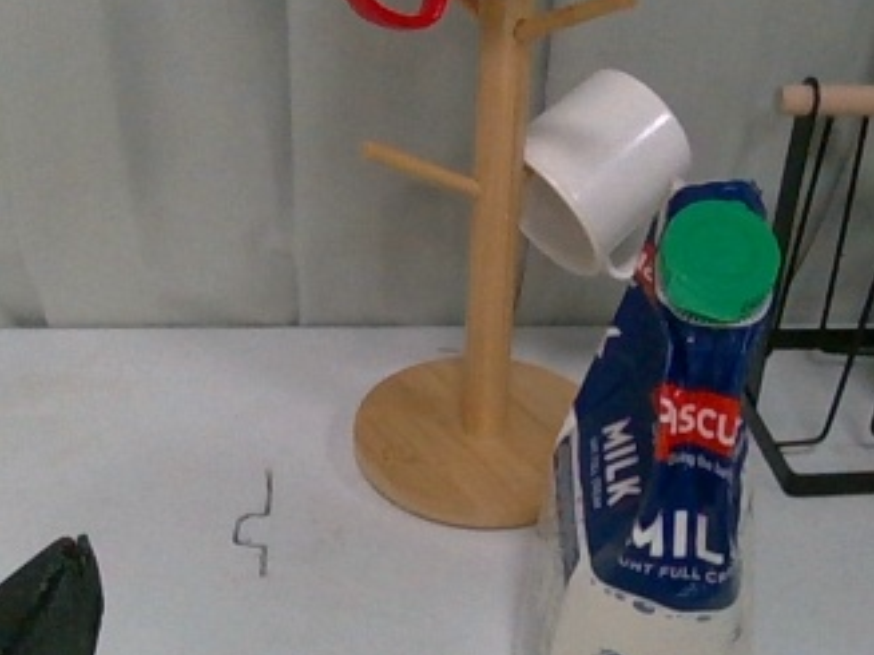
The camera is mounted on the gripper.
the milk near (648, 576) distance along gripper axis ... 13.7 cm
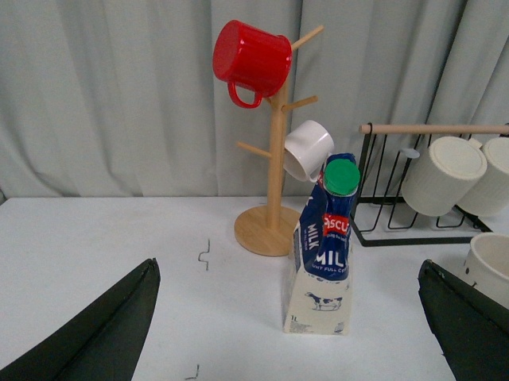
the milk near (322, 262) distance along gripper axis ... 13.8 cm
